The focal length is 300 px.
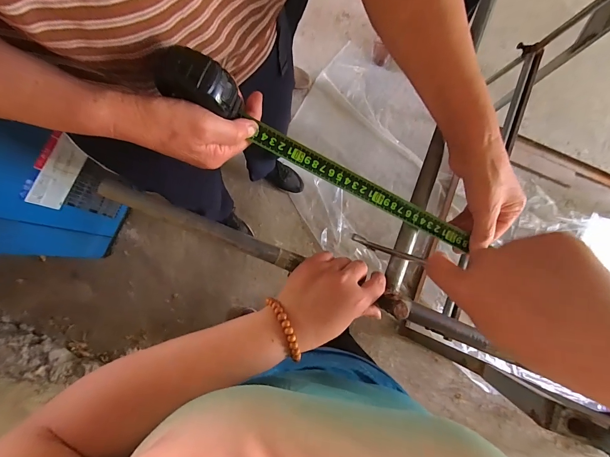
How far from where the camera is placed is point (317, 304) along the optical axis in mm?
288

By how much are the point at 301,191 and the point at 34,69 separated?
1.021 meters

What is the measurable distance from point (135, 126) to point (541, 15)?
189.2cm

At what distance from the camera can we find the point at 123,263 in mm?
1150

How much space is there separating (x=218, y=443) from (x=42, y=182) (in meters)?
0.854

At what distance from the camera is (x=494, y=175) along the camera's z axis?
1.002 feet

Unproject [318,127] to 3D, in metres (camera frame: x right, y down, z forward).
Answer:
(0.056, -0.424, 1.273)

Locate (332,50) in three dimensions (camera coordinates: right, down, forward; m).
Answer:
(0.121, -0.782, 1.329)

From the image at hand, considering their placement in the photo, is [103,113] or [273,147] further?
[273,147]

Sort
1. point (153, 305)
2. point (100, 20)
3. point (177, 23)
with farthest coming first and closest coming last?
point (153, 305) > point (177, 23) > point (100, 20)

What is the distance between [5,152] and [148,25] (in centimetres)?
62.6

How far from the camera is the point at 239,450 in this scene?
0.168m

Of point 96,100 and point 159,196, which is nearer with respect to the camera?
point 96,100

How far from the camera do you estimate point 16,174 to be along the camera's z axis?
67.1 centimetres

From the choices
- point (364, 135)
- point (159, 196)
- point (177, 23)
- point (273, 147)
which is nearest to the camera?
point (177, 23)

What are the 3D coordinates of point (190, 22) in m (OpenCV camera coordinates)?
(-0.100, -0.181, 0.266)

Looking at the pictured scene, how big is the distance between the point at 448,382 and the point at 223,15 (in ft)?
4.477

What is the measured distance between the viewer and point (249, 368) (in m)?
0.268

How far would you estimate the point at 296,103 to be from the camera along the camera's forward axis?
127.5 centimetres

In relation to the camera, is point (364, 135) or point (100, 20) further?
point (364, 135)

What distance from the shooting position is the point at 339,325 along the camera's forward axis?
290 mm

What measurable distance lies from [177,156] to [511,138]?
90.1cm

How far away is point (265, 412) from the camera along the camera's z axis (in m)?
0.193
